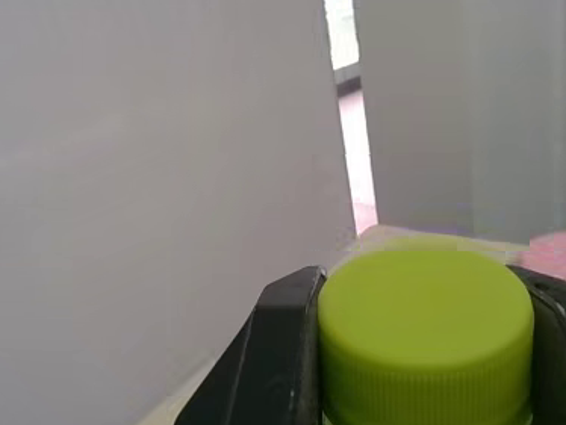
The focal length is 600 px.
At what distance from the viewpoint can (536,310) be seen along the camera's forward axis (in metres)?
0.076

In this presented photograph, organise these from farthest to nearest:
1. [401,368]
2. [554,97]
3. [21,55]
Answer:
[554,97] > [21,55] > [401,368]

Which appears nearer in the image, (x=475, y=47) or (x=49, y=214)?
(x=49, y=214)

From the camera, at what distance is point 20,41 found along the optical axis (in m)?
0.553

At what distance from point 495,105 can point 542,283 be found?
836 mm

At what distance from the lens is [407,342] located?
73 mm

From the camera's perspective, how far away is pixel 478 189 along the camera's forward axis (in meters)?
0.916

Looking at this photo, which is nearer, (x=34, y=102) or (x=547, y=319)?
(x=547, y=319)

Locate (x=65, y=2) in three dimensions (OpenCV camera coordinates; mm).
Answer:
(-196, -192, 576)

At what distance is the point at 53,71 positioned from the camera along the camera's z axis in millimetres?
577

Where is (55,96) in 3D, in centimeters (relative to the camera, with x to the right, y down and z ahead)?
(-20.7, -10.7, 58.2)

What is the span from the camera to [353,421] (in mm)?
77

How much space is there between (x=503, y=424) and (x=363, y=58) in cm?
88.5

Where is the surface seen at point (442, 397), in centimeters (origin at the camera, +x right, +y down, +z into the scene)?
(1.9, 2.2, 6.9)

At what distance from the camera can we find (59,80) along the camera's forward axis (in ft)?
1.914

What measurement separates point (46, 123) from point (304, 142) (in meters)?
0.355

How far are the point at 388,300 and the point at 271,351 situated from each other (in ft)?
0.063

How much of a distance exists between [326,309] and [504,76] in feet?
2.740

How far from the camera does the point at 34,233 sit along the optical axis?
0.588 meters

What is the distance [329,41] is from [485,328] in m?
0.810

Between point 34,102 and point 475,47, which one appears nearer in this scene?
point 34,102

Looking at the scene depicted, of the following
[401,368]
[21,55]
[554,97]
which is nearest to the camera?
[401,368]

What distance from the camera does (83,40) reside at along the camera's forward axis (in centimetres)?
59.4
